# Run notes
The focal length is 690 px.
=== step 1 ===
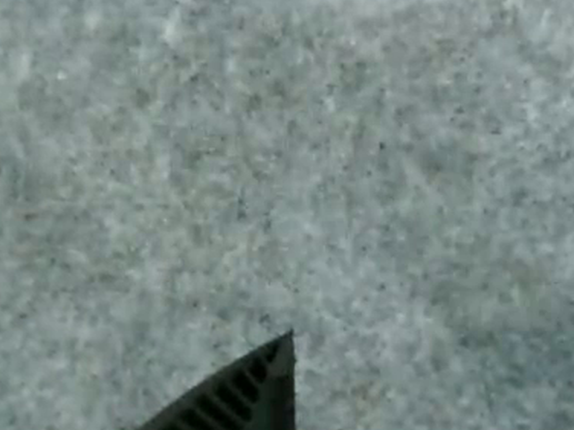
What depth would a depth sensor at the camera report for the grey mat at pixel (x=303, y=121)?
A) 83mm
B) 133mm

B

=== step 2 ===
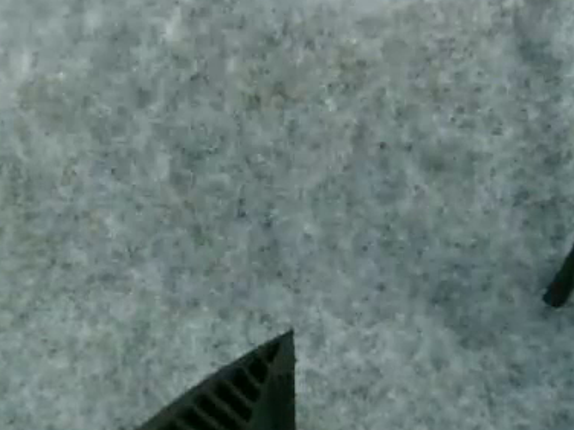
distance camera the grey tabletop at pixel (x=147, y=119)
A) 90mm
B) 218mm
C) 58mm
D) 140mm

D

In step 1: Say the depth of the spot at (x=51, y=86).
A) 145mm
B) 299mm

A

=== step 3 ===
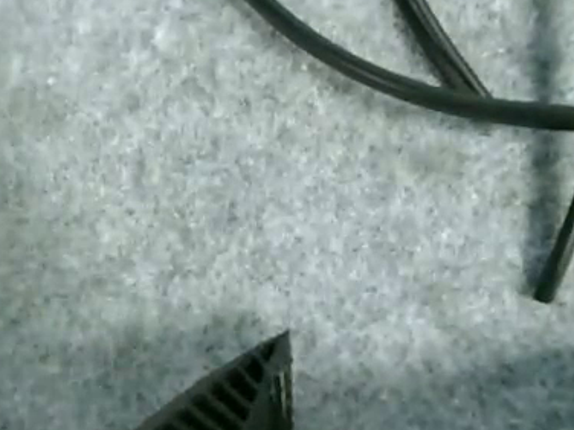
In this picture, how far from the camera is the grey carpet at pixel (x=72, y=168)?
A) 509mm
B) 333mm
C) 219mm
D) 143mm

D

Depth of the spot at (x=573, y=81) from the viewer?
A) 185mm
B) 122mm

B

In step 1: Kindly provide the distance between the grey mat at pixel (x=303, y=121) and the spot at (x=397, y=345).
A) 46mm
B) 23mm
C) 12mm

A

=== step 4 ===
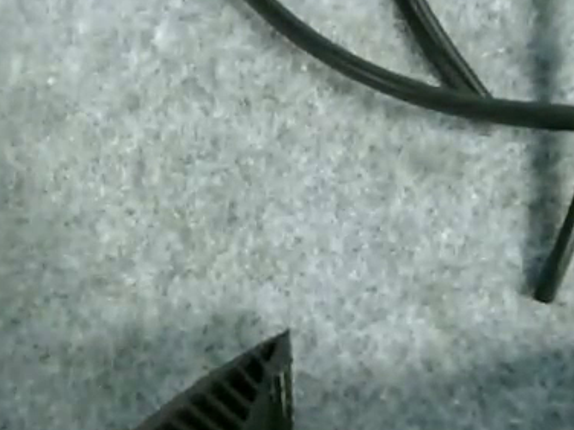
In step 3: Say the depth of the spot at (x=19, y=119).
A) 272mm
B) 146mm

B

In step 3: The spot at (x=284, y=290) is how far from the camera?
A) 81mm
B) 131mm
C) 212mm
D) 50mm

B

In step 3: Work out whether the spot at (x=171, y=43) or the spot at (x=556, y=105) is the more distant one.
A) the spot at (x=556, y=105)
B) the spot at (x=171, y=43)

B

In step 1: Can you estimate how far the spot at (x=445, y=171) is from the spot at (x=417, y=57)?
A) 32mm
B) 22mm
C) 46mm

B

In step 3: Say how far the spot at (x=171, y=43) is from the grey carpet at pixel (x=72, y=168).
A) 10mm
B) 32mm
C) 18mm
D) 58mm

B

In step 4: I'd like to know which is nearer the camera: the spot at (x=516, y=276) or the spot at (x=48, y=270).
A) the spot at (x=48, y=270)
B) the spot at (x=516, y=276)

B

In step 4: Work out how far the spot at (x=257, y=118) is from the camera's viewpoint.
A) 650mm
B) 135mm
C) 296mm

B

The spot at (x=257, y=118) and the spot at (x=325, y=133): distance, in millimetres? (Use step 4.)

14mm

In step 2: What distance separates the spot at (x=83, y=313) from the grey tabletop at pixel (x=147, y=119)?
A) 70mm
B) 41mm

B

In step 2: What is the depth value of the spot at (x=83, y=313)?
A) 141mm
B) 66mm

A

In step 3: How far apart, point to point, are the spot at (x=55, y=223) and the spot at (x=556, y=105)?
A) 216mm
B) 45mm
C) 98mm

C

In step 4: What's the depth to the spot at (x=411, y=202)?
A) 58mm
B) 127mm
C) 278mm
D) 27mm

B

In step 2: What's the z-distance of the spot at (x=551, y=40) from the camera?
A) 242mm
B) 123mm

B

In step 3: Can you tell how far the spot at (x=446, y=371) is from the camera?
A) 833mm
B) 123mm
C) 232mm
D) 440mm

B

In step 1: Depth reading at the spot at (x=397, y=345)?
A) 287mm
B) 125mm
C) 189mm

B

